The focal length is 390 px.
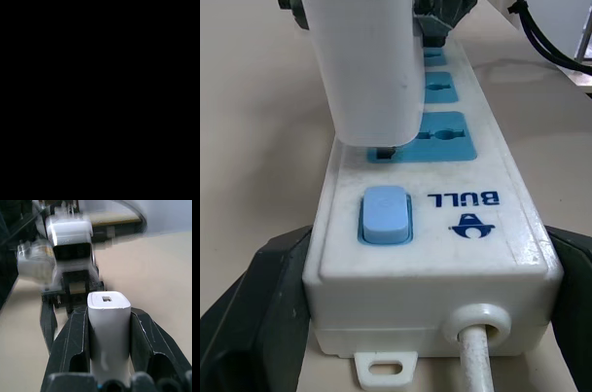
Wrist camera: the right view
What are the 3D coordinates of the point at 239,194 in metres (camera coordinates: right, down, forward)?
(-0.065, 0.000, 0.157)

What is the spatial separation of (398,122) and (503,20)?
1.095ft

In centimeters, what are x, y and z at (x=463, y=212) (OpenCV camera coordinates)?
(1.7, 0.4, 9.8)

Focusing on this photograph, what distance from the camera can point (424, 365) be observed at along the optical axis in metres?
0.10

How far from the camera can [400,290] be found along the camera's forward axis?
0.279ft

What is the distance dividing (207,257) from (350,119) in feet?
0.24

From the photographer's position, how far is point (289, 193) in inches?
6.39

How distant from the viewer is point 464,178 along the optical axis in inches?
4.32

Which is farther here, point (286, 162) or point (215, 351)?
point (286, 162)

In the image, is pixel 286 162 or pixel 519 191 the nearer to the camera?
pixel 519 191

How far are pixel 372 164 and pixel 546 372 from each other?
0.08 metres

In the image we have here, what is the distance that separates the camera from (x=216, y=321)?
6.4 centimetres

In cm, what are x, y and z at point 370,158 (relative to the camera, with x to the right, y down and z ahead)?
(-0.8, -1.1, 11.9)

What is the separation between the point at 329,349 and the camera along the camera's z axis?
0.10m

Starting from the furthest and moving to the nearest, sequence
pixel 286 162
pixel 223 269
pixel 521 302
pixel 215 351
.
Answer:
pixel 286 162 > pixel 223 269 > pixel 521 302 > pixel 215 351

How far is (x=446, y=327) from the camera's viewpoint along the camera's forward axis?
0.300 ft

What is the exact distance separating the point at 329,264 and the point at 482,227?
38 millimetres

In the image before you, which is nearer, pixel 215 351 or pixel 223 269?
pixel 215 351

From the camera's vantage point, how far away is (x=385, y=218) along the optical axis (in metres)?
0.09

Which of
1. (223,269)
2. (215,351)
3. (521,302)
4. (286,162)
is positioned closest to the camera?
(215,351)

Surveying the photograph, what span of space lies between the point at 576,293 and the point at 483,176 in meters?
0.04

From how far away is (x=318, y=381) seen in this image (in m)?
0.10

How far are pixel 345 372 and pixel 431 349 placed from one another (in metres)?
0.03
